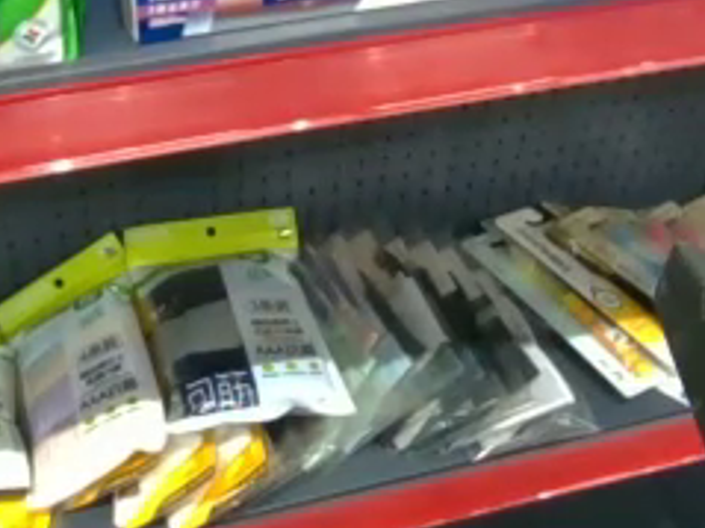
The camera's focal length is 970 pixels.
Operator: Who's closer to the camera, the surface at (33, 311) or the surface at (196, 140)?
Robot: surface at (196, 140)
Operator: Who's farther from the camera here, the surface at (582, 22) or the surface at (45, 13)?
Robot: surface at (582, 22)
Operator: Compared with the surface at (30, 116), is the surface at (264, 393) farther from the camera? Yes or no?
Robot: yes
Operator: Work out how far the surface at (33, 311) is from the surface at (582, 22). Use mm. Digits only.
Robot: 509
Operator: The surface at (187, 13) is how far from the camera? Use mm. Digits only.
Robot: 478
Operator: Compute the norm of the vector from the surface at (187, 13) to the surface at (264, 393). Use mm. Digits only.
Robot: 321
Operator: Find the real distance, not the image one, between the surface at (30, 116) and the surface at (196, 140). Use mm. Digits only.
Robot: 79
